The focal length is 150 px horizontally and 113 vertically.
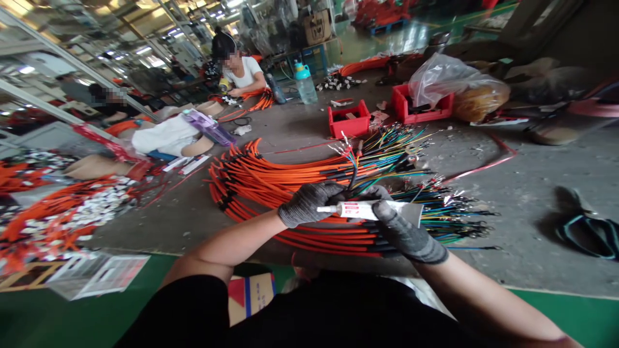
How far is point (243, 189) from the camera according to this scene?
568mm

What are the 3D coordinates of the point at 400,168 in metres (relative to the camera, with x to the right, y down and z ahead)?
(0.305, -0.028, 0.494)

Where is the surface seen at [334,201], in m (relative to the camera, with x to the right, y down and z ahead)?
(0.046, 0.059, 0.256)

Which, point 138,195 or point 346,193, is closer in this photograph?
point 346,193

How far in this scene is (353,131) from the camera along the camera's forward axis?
63.3cm

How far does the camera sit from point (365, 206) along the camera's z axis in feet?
0.631

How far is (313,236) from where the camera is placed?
418mm

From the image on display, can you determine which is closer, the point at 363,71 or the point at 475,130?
the point at 475,130

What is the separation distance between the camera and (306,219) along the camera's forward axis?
250 millimetres

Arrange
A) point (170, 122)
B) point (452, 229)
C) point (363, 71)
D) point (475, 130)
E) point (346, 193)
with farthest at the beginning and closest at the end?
point (363, 71)
point (170, 122)
point (475, 130)
point (452, 229)
point (346, 193)

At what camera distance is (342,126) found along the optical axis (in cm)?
61.7

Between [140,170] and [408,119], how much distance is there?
1521mm

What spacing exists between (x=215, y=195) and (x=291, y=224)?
1.649 feet

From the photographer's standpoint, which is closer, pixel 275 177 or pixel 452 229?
pixel 452 229

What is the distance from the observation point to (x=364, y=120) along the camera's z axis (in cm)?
58.9

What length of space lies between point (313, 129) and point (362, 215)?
70.8 centimetres

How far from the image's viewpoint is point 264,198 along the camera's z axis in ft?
1.722

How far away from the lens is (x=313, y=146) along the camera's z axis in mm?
689

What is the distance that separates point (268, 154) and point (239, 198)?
29.5 cm

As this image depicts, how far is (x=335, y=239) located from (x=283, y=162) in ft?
1.412

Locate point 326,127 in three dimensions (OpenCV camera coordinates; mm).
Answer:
(98, -324, 781)

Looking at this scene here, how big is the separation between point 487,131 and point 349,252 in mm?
693

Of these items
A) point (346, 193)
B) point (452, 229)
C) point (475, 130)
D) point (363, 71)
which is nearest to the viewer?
point (346, 193)
